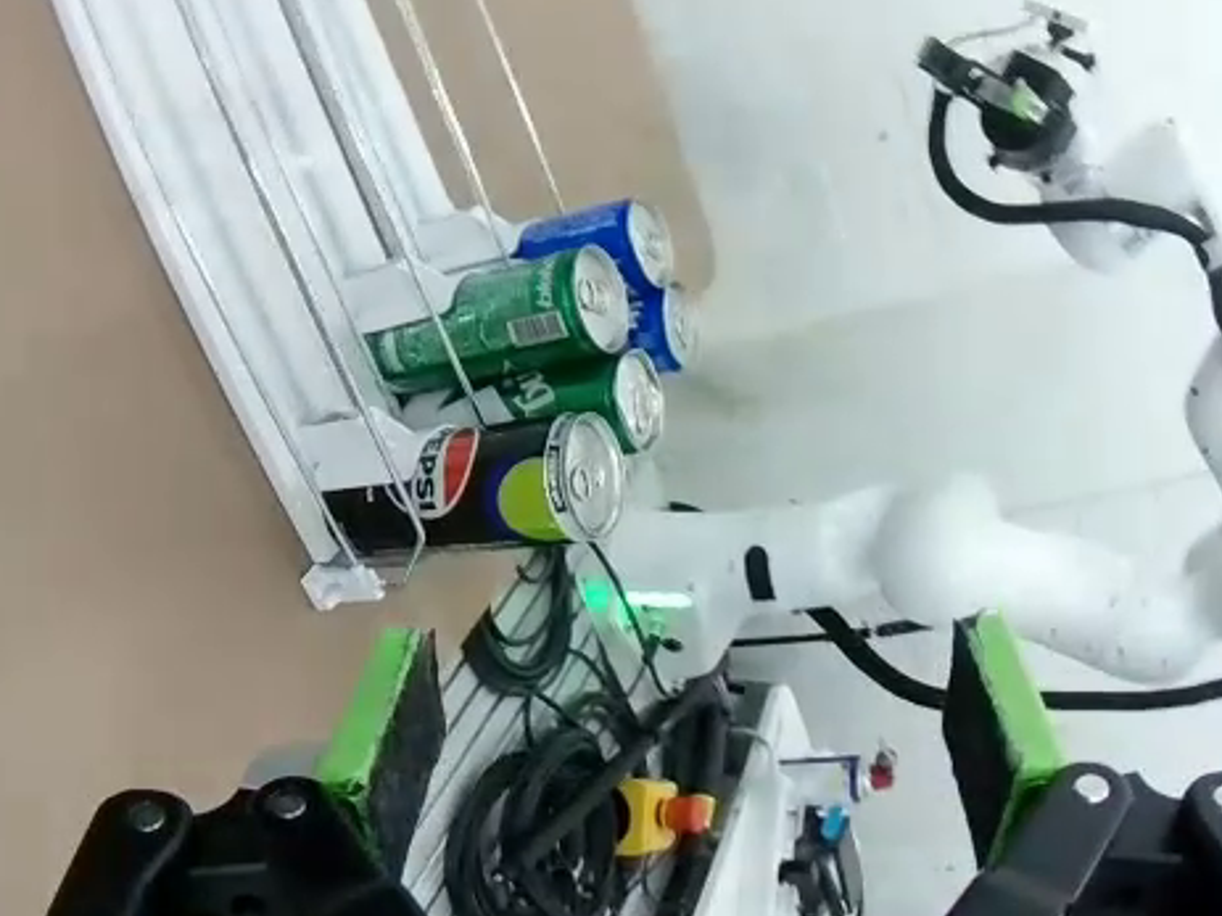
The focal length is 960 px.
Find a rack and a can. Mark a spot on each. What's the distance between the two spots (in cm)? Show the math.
Rack: pixel (304, 225), depth ≈ 47.1 cm
Can: pixel (626, 228), depth ≈ 48.7 cm
Offset in the image plane ≈ 16.3 cm
Depth offset = 48.7 − 47.1 = 1.6 cm
Distance = √(offset in the image plane² + depth offset²) = √(16.3² + 1.6²) = 16.4 cm
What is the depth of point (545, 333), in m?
0.43
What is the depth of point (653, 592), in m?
0.94
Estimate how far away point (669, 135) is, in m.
0.96
